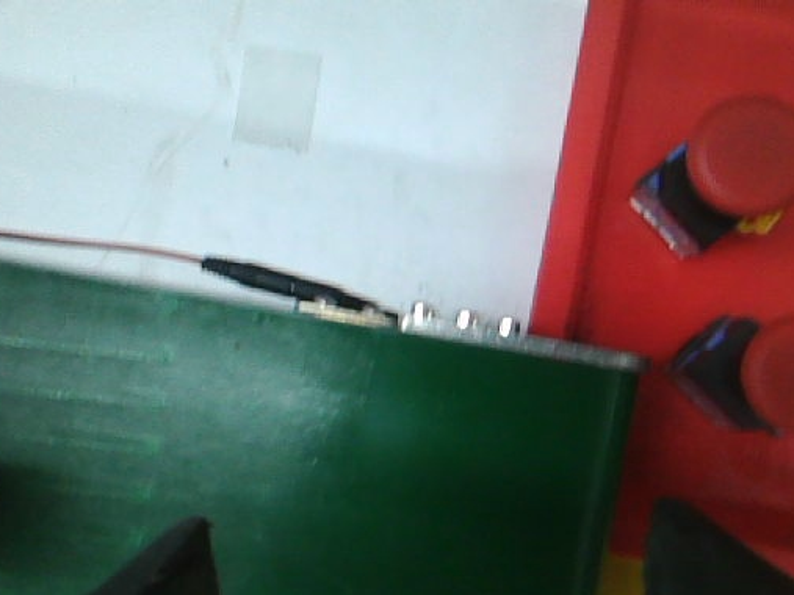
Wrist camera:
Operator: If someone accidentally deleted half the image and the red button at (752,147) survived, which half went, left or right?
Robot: Left
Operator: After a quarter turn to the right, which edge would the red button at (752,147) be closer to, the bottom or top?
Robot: Bottom
